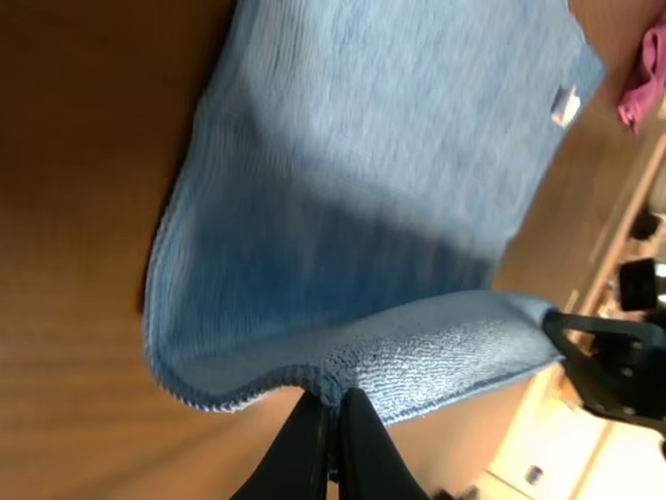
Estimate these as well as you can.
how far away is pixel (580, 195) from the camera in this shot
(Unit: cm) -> approximately 55.8 cm
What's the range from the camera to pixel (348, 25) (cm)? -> approximately 14.7 cm
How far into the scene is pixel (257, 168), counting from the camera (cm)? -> approximately 14.0 cm
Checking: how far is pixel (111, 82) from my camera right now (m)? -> approximately 0.099 m
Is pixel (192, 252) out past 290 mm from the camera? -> nope
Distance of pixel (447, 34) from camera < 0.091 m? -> nope
